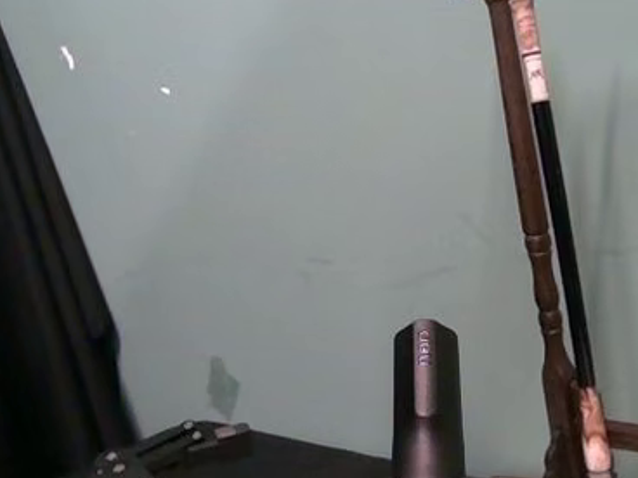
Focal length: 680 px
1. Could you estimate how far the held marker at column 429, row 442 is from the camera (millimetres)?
160 mm
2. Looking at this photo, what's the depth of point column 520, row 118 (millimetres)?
327 mm
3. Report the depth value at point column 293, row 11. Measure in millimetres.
562 mm
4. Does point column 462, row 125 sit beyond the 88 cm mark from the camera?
No
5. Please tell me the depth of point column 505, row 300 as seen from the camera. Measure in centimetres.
48.5 cm
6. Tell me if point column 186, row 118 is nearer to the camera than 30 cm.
No
